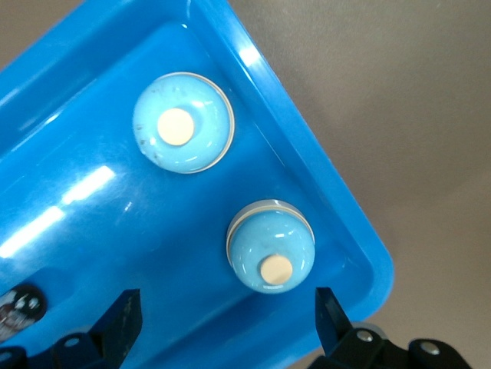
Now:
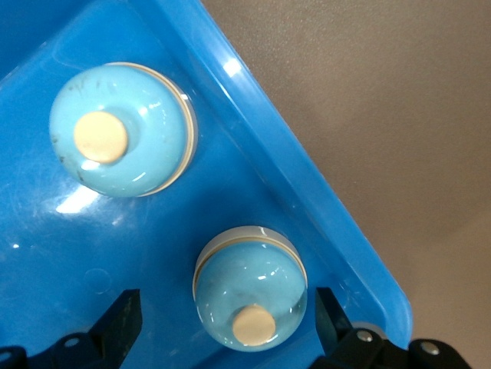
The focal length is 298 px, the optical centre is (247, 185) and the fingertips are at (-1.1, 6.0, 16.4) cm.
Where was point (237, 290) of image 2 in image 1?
[263, 244]
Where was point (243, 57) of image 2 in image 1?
[272, 69]
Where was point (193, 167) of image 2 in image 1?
[230, 152]
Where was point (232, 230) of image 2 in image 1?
[258, 202]
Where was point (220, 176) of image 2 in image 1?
[250, 160]
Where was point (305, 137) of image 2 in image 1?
[317, 132]
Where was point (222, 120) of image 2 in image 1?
[254, 117]
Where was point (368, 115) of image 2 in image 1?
[365, 116]
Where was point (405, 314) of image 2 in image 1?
[390, 274]
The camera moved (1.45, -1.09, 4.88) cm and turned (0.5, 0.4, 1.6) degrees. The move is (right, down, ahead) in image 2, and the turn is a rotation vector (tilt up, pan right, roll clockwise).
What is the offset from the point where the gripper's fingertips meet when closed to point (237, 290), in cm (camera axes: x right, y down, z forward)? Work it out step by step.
Match in image 1: (263, 244)
Lens distortion: small
With the camera's turn undone = (263, 244) rotated by (-0.5, -0.4, -1.6) degrees = (263, 246)
Shift in y = 246 - 290 = -44 px
Pixels from centre = 246 - 185 = 61 px
Depth = (focal length * move down - pixels from centre * move ahead) / shift = (298 * (-1.09) - 61 * 4.88) / (-44) = (-324.82 - 297.68) / (-44) = -622.5 / (-44) = 14.1 cm
Right of the camera = (x - centre x) * depth / focal length = (237 - 247) * 14.1 / 298 = -0.5 cm
Down from the camera = (y - centre y) * depth / focal length = (290 - 185) * 14.1 / 298 = 5.0 cm
From the fingertips = (right, down, depth) - fingertips = (-0.5, 5.0, 14.1) - (-1.1, 6.0, 16.4) = (0.6, -1.0, -2.3) cm
Between the fingers? maybe
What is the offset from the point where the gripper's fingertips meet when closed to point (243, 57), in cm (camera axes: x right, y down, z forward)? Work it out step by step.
Match in image 1: (272, 69)
Lens distortion: small
With the camera's turn undone = (272, 69) rotated by (-0.5, -0.4, -1.6) degrees = (267, 71)
Shift in x = 267 - 243 = 24 px
Pixels from centre = 267 - 247 = 20 px
Depth = (focal length * move right - pixels from centre * move ahead) / shift = (298 * 1.45 - 20 * 4.88) / 24 = (432.1 - 97.6) / 24 = 334.5 / 24 = 13.9 cm
Right of the camera = (x - centre x) * depth / focal length = (243 - 247) * 13.9 / 298 = -0.2 cm
Down from the camera = (y - centre y) * depth / focal length = (57 - 185) * 13.9 / 298 = -6.0 cm
From the fingertips = (right, down, depth) - fingertips = (-0.2, -6.0, 13.9) - (-1.1, 6.0, 16.4) = (0.9, -12.0, -2.5) cm
Between the fingers? no
